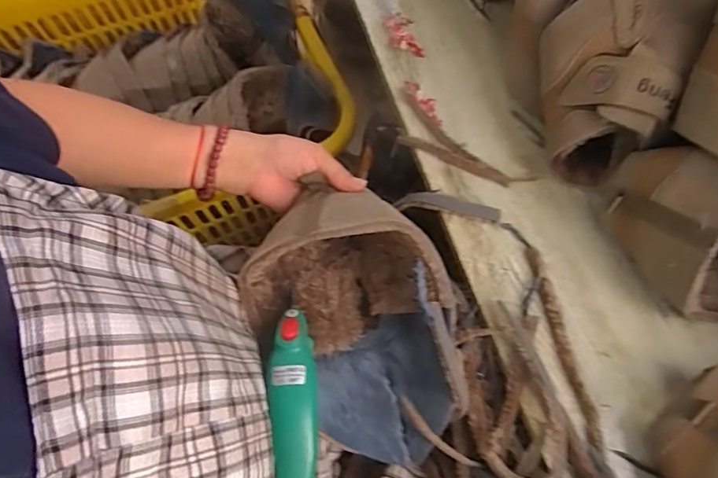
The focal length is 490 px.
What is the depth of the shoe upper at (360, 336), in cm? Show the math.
Edges: (368, 189), (368, 458)
Actual size ≈ 23.1 cm
Size in pixels = 458 - 189 = 269 px
Depth = focal length · actual size / size in pixels = 490 · 23.1 / 269 = 42.1 cm
